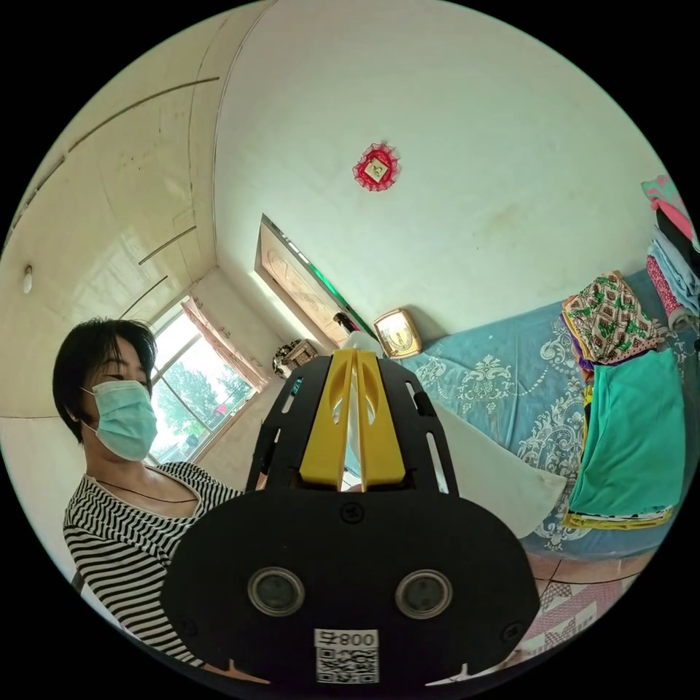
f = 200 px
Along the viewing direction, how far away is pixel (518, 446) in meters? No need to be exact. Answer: 0.5 m
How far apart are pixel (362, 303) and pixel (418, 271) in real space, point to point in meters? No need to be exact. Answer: 0.7 m
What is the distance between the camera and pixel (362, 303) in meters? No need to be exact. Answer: 1.8 m
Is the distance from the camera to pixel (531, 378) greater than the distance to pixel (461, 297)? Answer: nope
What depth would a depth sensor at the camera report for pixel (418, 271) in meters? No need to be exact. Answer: 1.2 m
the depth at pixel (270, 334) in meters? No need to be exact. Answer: 3.7 m
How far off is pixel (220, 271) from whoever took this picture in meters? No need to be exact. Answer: 3.4 m
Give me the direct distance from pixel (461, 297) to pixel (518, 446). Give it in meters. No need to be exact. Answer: 1.0 m
